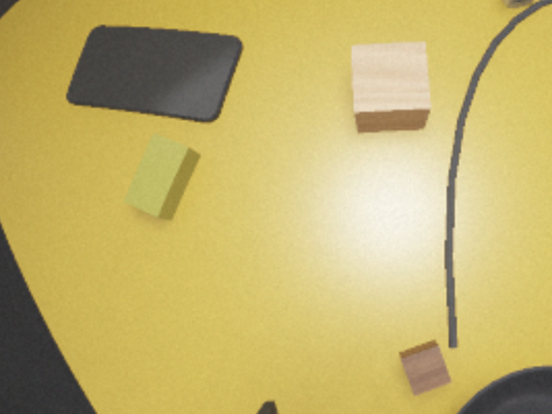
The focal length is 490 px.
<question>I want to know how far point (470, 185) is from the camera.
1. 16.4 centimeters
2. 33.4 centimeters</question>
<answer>2.</answer>
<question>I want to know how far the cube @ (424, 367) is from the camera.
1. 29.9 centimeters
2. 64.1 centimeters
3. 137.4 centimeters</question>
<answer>1.</answer>
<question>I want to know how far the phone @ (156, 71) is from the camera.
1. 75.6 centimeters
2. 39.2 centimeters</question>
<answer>2.</answer>
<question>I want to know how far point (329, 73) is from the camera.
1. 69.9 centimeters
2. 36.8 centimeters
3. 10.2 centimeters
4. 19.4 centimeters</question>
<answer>2.</answer>
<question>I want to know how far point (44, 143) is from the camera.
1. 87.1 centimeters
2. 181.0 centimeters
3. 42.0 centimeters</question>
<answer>3.</answer>
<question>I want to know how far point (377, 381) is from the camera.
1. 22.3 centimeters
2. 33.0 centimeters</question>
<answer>2.</answer>
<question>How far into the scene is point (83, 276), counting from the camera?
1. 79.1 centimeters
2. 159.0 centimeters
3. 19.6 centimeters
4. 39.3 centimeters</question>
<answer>4.</answer>
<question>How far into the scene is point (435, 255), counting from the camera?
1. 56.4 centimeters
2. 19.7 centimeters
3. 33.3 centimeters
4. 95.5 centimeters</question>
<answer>3.</answer>
